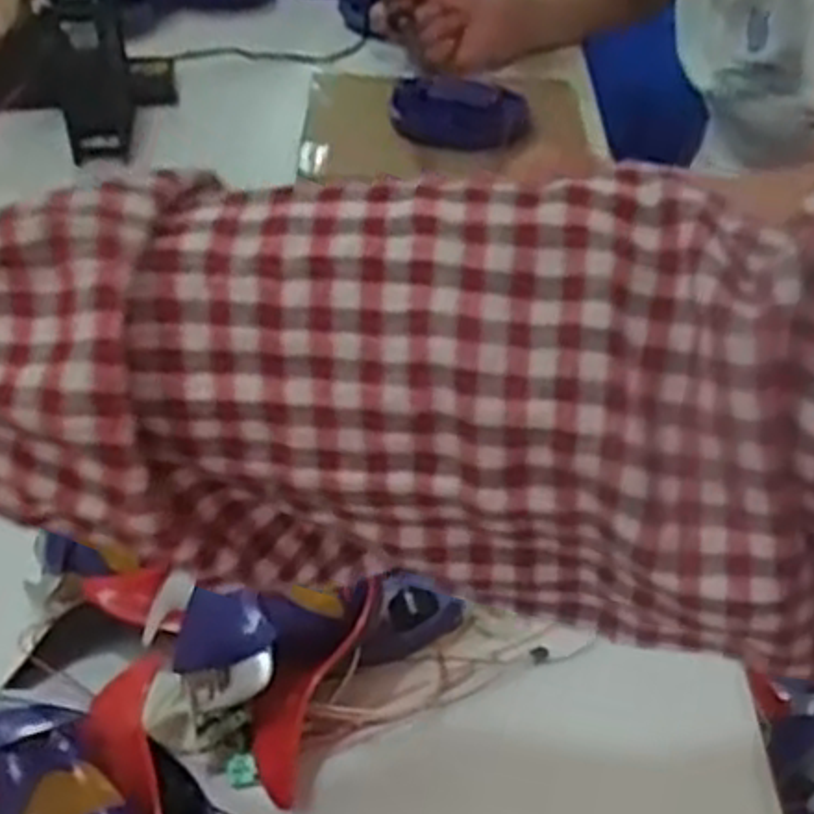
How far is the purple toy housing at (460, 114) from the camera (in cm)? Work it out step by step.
Edges: (390, 109), (531, 120)
True span ≈ 11.5 cm
Span in pixels = √((531 − 390)² + (120 − 109)²) = 141 px
Focal length ≈ 1210 px
Depth = focal length × true span / span in pixels = 1210 × 11.5 / 141 = 98.7 cm
